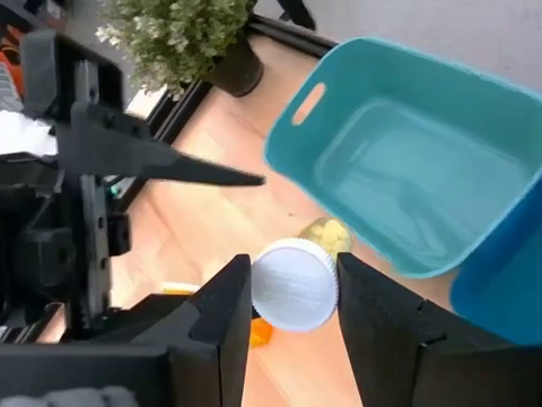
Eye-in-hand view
Q1. Tell me the distance from the viewpoint to the teal plastic bin at (424, 158). A rough figure will do.
A1. 34 cm.

Q2. Say the depth of the spot at (190, 55). A rough figure will do.
A2. 38 cm.

Q3. Tell me the distance between the camera and the spot at (381, 24). A rough figure will do.
A3. 147 cm.

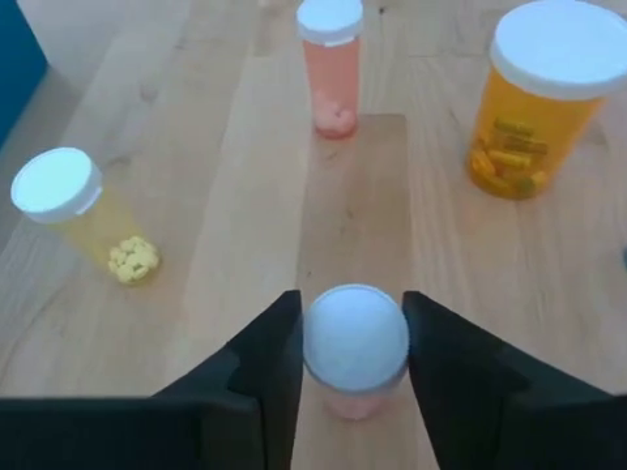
Q4. Tell me the distance from the viewpoint to the spot at (520, 156). A rough figure will do.
A4. 17 cm.

Q5. Say the depth of the slim pink-pill bottle at (353, 346). A rough figure will do.
A5. 10 cm.

Q6. Tell me the distance between the camera and the spot at (285, 179). A rough figure will do.
A6. 20 cm.

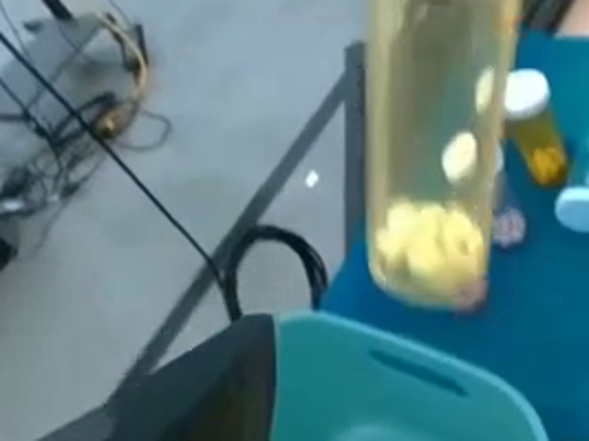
Q7. Tell me the distance from the viewpoint to the spot at (23, 151). A rough figure will do.
A7. 264 cm.

Q8. Say the depth of the spot at (91, 20). A rough figure will do.
A8. 281 cm.

Q9. Tell me the distance between the camera and the spot at (332, 309). A rough figure will do.
A9. 31 cm.

